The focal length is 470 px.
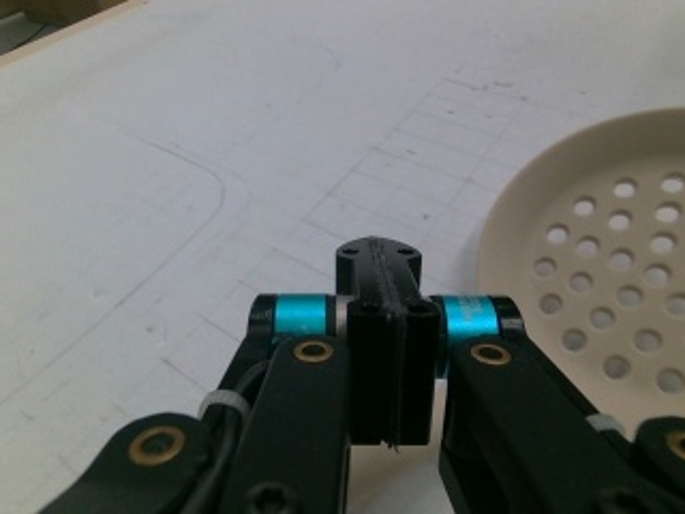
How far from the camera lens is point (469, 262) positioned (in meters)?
0.178

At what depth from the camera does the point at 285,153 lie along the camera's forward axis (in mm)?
228

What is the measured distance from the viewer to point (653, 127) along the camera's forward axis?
149mm

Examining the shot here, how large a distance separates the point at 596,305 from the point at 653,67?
0.204m

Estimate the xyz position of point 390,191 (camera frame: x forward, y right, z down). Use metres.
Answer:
(0.207, 0.021, -0.029)

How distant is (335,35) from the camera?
1.034ft

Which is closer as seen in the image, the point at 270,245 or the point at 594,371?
the point at 594,371

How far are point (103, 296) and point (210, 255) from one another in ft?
0.138

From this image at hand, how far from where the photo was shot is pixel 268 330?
0.079 metres

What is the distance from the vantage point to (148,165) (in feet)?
0.739

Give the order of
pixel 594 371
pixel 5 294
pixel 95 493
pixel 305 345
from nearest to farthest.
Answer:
pixel 95 493 < pixel 305 345 < pixel 594 371 < pixel 5 294

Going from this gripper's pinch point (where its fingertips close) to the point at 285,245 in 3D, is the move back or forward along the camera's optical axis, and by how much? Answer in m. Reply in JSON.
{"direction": "forward", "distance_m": 0.073}

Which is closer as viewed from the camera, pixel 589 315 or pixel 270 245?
pixel 589 315

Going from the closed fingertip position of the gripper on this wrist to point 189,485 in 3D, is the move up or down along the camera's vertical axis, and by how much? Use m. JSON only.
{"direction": "down", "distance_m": 0.018}

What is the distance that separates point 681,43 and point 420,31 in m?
0.160

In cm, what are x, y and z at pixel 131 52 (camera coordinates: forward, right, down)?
(31.0, -14.4, -13.9)

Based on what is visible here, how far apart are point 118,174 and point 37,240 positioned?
0.048 m

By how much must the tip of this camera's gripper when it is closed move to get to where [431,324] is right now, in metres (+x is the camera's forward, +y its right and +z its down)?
(-0.040, 0.008, 0.003)

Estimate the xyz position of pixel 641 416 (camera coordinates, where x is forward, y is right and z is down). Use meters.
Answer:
(0.135, 0.085, 0.046)

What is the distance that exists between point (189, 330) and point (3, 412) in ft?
0.201

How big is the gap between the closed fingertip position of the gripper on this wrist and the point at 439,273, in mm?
68

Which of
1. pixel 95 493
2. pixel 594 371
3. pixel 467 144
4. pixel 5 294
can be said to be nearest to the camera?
pixel 95 493

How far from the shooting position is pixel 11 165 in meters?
0.229

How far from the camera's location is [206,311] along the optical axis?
6.55 inches

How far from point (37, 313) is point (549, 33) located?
1.083 feet

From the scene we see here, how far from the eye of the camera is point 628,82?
262mm

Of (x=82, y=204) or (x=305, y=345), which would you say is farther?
(x=82, y=204)
